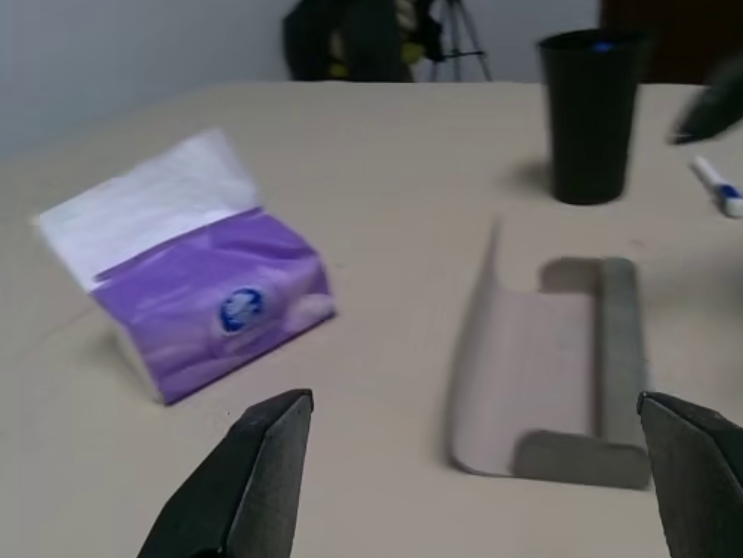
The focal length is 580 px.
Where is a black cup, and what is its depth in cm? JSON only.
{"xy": [594, 68], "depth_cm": 39.0}
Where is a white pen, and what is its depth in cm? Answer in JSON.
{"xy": [733, 203], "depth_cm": 40.7}
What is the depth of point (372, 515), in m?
0.244
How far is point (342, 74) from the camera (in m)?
1.654
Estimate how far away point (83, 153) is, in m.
0.829
